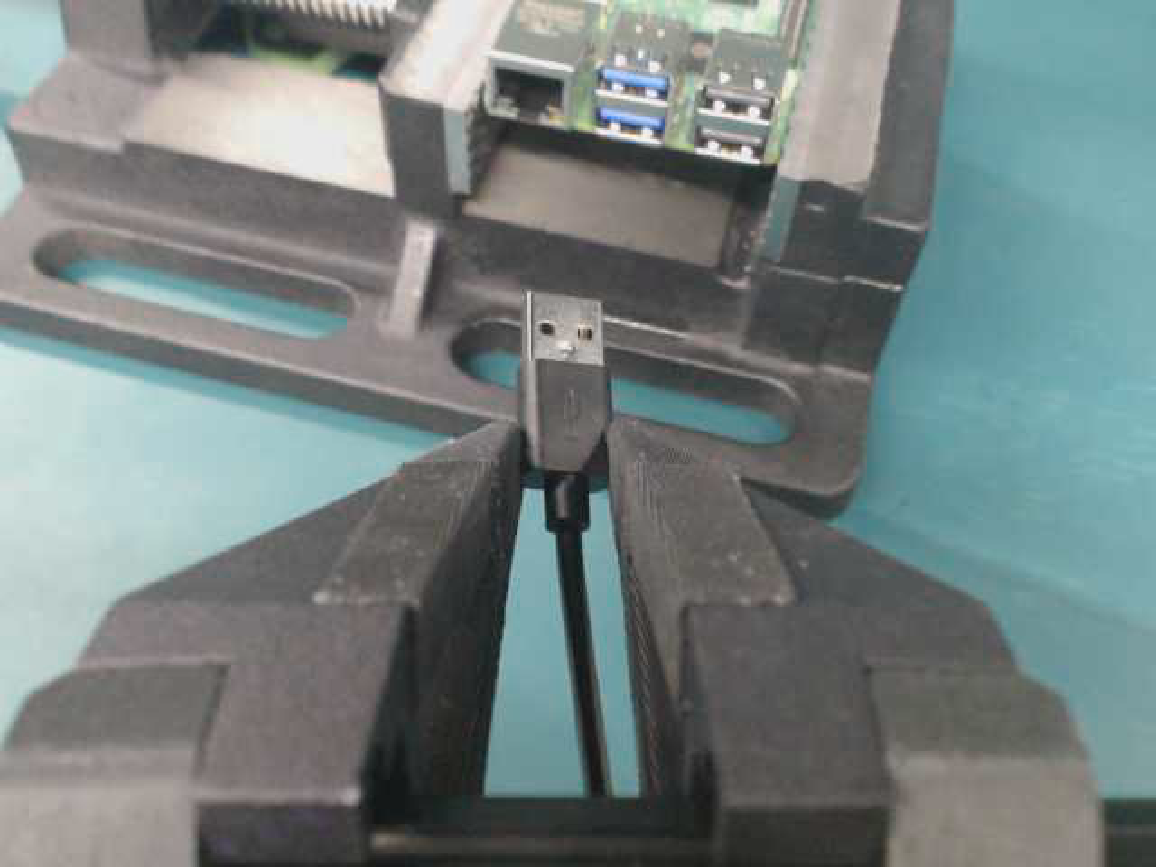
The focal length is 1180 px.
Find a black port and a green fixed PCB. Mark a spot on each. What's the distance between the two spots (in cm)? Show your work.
Black port: at (528, 94), depth ≈ 22.8 cm
Green fixed PCB: at (689, 67), depth ≈ 23.9 cm
Gap across the image ≈ 3.3 cm
Depth gap = 23.9 − 22.8 = 1.1 cm
Straight-line distance = √(gap across the image² + depth gap²) = √(3.3² + 1.1²) = 3.5 cm
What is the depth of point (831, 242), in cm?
23.3
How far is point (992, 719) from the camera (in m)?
0.07
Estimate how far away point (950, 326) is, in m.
0.28
